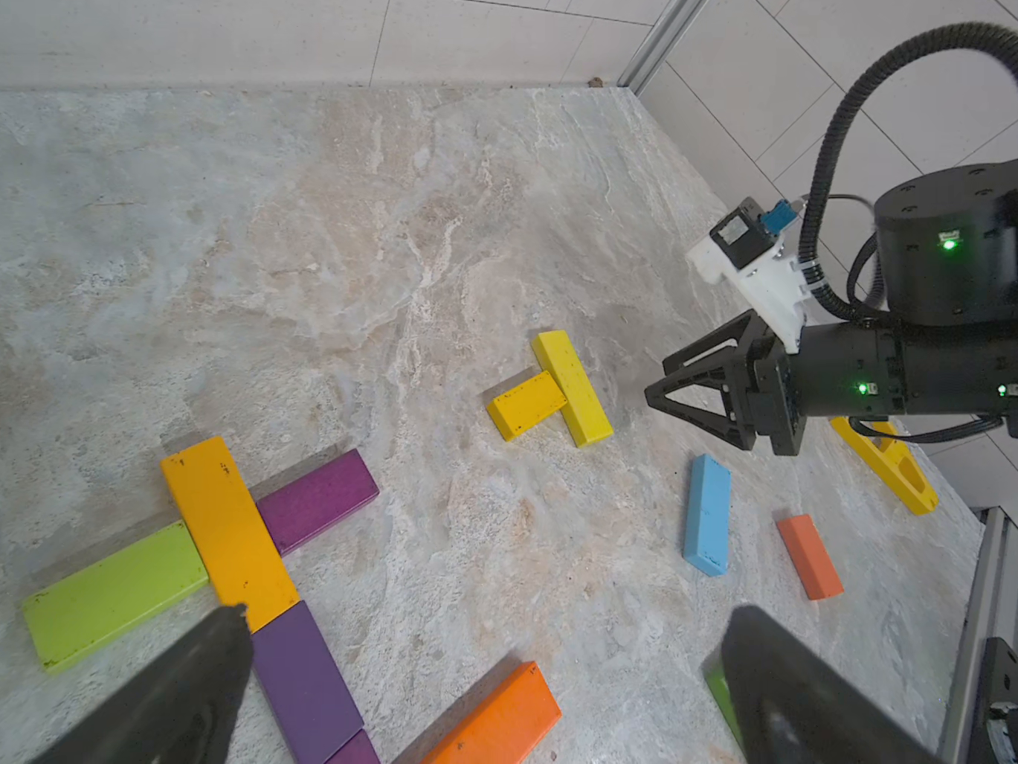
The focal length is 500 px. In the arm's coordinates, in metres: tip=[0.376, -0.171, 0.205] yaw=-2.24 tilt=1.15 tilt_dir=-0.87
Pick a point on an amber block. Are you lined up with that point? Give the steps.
Amber block: at (225, 521)
Spot straight below the gripper: (328, 690)
Gap right in the picture ≈ -0.060 m
Gap up in the picture ≈ 0.062 m
Picture right, in the arm's axes = (cos(yaw), sin(yaw)) = (cos(-2.24), sin(-2.24)) = (-0.620, -0.784)
Picture up, in the arm's axes = (-sin(yaw), cos(yaw)) = (0.784, -0.620)
Move = gap right × picture right + gap up × picture up = -0.060 × (-0.620, -0.784) + 0.062 × (0.784, -0.620) = (0.086, 0.009) m
New position = tip + move = (0.376, -0.171) + (0.086, 0.009) = (0.462, -0.162) m
Distance to move = √(0.086² + 0.009²) = 0.086 m
Lined up (within 0.02 m)? 0.086 ≥ 0.02, so no
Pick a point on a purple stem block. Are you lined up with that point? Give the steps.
Purple stem block: at (303, 675)
Spot straight below the gripper: (328, 690)
Gap right in the picture ≈ -0.012 m
Gap up in the picture ≈ 0.005 m
Picture right, in the arm's axes = (cos(yaw), sin(yaw)) = (cos(-2.24), sin(-2.24)) = (-0.620, -0.784)
Picture up, in the arm's axes = (-sin(yaw), cos(yaw)) = (0.784, -0.620)
Move = gap right × picture right + gap up × picture up = -0.012 × (-0.620, -0.784) + 0.005 × (0.784, -0.620) = (0.011, 0.006) m
New position = tip + move = (0.376, -0.171) + (0.011, 0.006) = (0.387, -0.165) m
Distance to move = √(0.011² + 0.006²) = 0.013 m
Lined up (within 0.02 m)? 0.013 < 0.02, so yes
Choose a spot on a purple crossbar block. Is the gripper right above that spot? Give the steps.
Purple crossbar block: at (318, 501)
Spot straight below the gripper: (328, 690)
Gap right in the picture ≈ -0.020 m
Gap up in the picture ≈ 0.077 m
Picture right, in the arm's axes = (cos(yaw), sin(yaw)) = (cos(-2.24), sin(-2.24)) = (-0.620, -0.784)
Picture up, in the arm's axes = (-sin(yaw), cos(yaw)) = (0.784, -0.620)
Move = gap right × picture right + gap up × picture up = -0.020 × (-0.620, -0.784) + 0.077 × (0.784, -0.620) = (0.073, -0.032) m
New position = tip + move = (0.376, -0.171) + (0.073, -0.032) = (0.449, -0.203) m
Distance to move = √(0.073² + (-0.032)²) = 0.080 m
Lined up (within 0.02 m)? 0.080 ≥ 0.02, so no
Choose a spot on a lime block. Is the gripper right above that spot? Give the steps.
Lime block: at (114, 594)
Spot straight below the gripper: (328, 690)
Gap right in the picture ≈ -0.093 m
Gap up in the picture ≈ 0.029 m
Picture right, in the arm's axes = (cos(yaw), sin(yaw)) = (cos(-2.24), sin(-2.24)) = (-0.620, -0.784)
Picture up, in the arm's axes = (-sin(yaw), cos(yaw)) = (0.784, -0.620)
Move = gap right × picture right + gap up × picture up = -0.093 × (-0.620, -0.784) + 0.029 × (0.784, -0.620) = (0.080, 0.055) m
New position = tip + move = (0.376, -0.171) + (0.080, 0.055) = (0.456, -0.116) m
Distance to move = √(0.080² + 0.055²) = 0.097 m
Lined up (within 0.02 m)? 0.097 ≥ 0.02, so no
